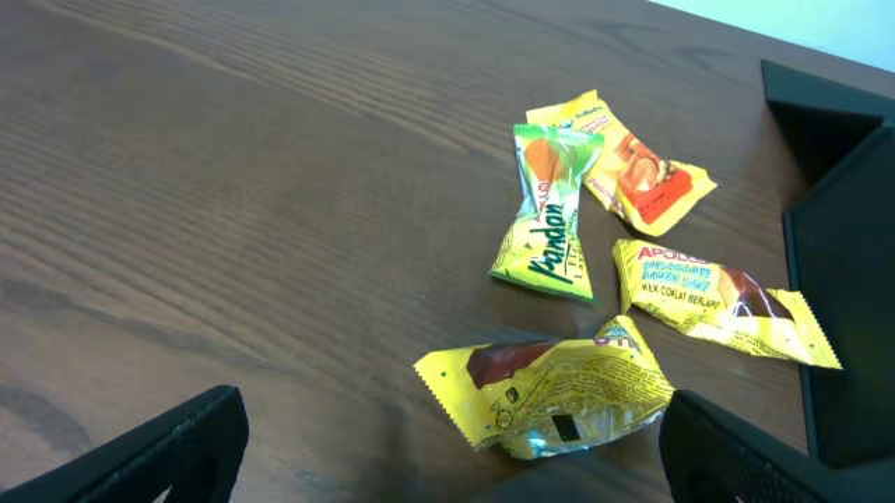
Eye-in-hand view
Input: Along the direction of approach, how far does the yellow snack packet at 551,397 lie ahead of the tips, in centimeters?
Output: 6.7
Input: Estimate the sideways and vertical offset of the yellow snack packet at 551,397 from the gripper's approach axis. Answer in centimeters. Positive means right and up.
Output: (4.1, -6.0)
